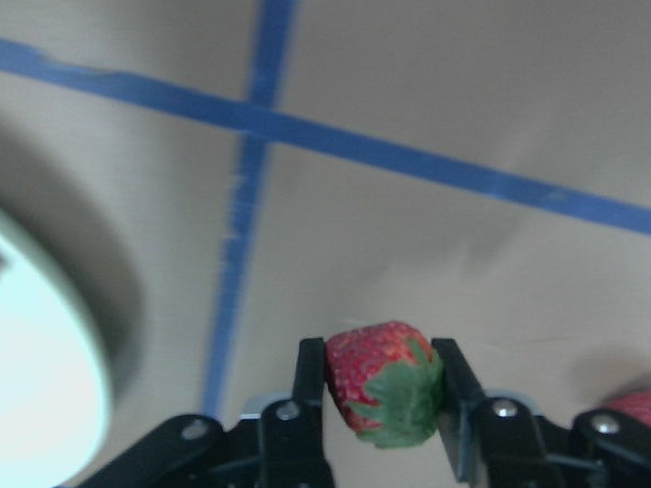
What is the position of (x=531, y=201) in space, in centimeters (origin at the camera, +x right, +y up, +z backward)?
(6.8, 1.4, -17.0)

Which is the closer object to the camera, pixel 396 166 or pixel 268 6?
pixel 268 6

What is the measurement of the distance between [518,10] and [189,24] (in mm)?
88

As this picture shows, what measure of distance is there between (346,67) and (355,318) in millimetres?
97

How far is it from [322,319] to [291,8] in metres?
0.113

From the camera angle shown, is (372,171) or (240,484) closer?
(240,484)

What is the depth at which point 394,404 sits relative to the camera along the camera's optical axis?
0.132 meters

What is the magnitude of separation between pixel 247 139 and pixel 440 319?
0.101 m

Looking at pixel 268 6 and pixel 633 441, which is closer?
pixel 633 441

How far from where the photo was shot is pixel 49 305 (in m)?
0.178

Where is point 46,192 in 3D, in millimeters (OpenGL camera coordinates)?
(-91, 17, -172)

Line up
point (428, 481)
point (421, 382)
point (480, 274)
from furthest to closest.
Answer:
point (428, 481), point (480, 274), point (421, 382)

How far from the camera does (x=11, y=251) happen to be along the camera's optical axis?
15.7cm

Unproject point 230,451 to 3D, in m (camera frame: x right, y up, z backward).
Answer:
(-0.020, -0.043, -0.107)

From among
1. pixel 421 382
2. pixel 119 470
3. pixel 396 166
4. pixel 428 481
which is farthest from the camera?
pixel 428 481

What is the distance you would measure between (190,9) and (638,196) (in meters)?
0.149

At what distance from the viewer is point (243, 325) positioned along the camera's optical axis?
0.676 ft

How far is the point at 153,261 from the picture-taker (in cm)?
18.8

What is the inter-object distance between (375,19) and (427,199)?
2.32 inches

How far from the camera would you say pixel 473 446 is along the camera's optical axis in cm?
10.9

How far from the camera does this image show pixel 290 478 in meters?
0.083

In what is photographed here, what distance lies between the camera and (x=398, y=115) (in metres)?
0.154

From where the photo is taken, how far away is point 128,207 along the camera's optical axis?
17.5cm
